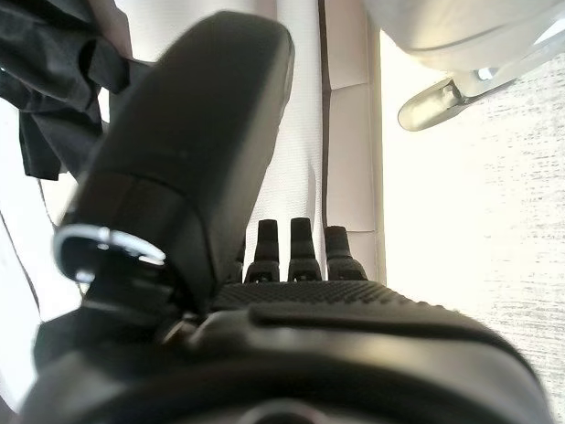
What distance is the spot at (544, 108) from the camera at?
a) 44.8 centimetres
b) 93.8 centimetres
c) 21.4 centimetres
a) 44.8 centimetres
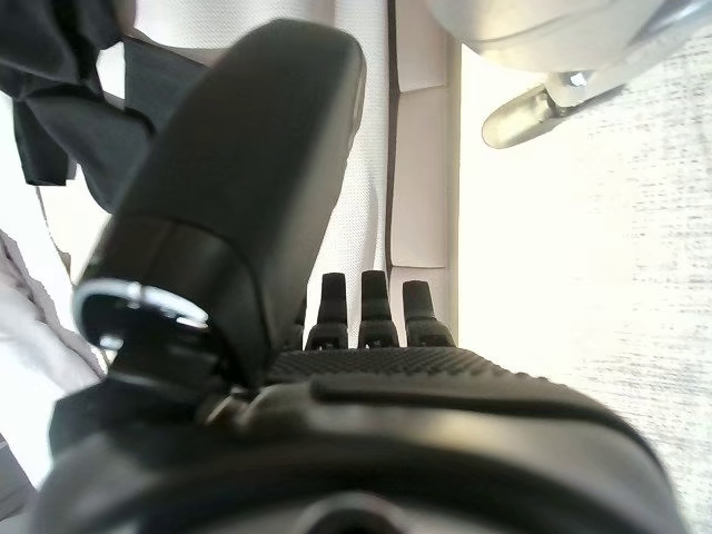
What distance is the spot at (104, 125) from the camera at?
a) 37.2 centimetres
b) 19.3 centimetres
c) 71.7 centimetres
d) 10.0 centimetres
a) 37.2 centimetres
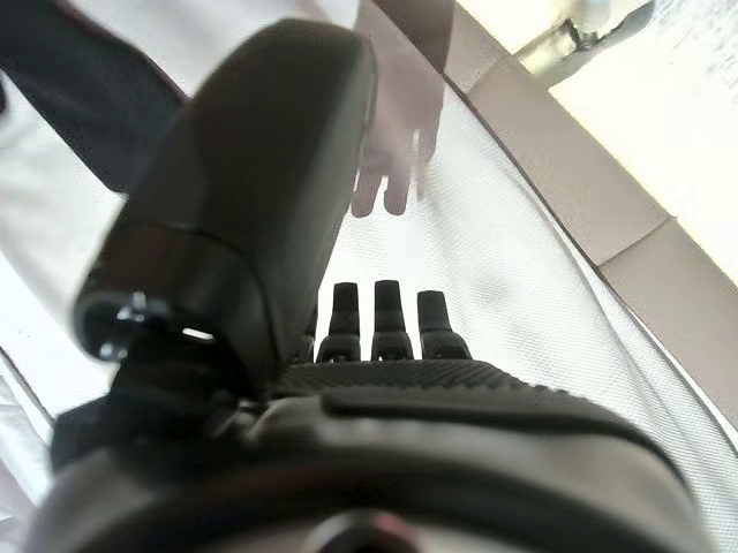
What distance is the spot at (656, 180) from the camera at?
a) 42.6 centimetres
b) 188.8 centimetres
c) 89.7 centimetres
a) 42.6 centimetres
